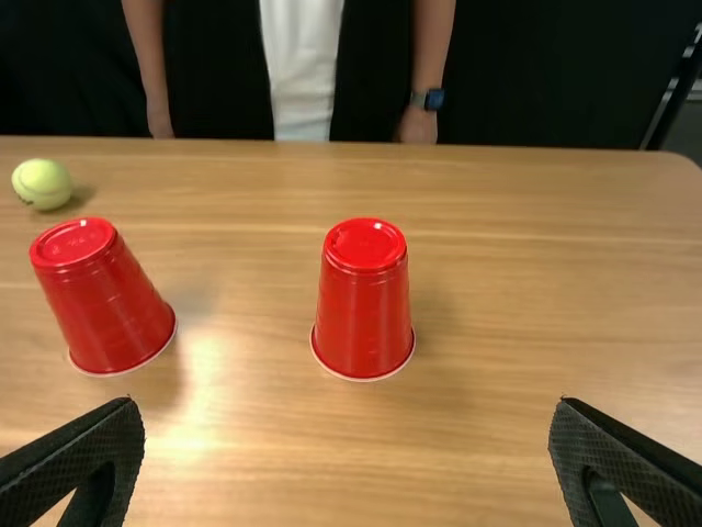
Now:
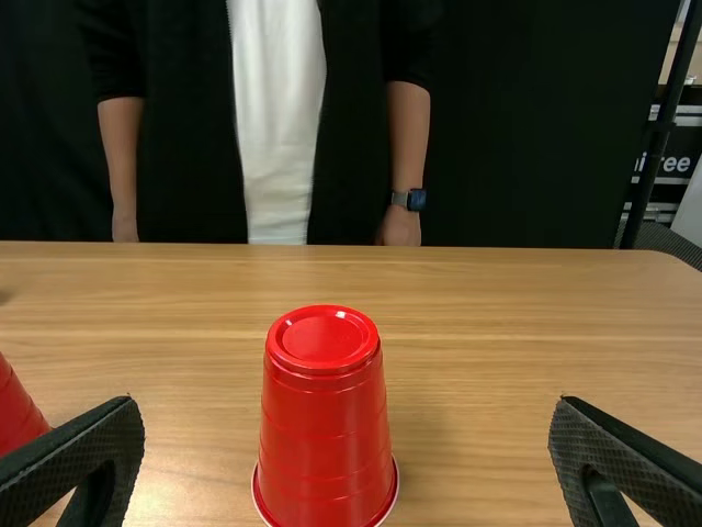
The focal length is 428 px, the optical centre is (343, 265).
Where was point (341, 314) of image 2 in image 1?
[378, 225]
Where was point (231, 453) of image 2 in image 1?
[292, 321]
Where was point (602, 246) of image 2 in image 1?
[630, 139]
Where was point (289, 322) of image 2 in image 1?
[339, 231]
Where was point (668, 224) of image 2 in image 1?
out of view
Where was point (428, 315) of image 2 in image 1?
[447, 214]
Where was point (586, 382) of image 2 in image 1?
[572, 275]
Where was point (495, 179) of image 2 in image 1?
[528, 69]
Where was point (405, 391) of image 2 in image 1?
[423, 278]
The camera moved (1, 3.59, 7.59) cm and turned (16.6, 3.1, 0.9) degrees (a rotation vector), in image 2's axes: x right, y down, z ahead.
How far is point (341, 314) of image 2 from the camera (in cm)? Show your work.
Same point in image 1: (378, 225)
Lens distortion: small
With the camera's turn undone = (378, 225) rotated by (-16.6, -3.1, -0.9) degrees = (355, 350)
Shift in y = 350 - 314 = 36 px
Pixels from centre = 350 - 265 = 85 px
Depth = (focal length * move down - pixels from centre * move ahead) / shift = (428 * 3.59 - 85 * 7.59) / 36 = (1536.52 - 645.15) / 36 = 891.37 / 36 = 24.8 cm
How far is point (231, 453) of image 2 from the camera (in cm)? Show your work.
Same point in image 1: (292, 321)
Lens distortion: small
With the camera's turn undone = (292, 321) rotated by (-16.6, -3.1, -0.9) degrees = (265, 458)
Shift in x = 265 - 231 = 34 px
Pixels from centre = 265 - 343 = -78 px
Depth = (focal length * move right - pixels from centre * move ahead) / shift = (428 * 1 - (-78) * 7.59) / 34 = (428 - (-592.02)) / 34 = 1020.02 / 34 = 30.0 cm
